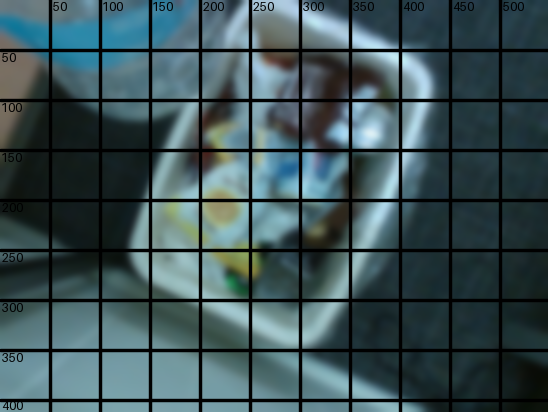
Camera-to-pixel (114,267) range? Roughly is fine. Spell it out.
one hundred two centimetres
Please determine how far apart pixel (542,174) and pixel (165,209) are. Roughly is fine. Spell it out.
sixty-four centimetres
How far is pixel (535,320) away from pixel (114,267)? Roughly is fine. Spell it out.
sixty-three centimetres
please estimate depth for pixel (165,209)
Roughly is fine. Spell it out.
seventy-five centimetres
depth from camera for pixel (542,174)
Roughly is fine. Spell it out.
one hundred thirteen centimetres
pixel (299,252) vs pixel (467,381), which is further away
pixel (467,381)
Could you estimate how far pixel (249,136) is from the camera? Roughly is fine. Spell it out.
seventy-seven centimetres
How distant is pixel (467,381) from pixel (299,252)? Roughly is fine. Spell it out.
forty-two centimetres
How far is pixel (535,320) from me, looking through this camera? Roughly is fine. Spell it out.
one hundred eleven centimetres
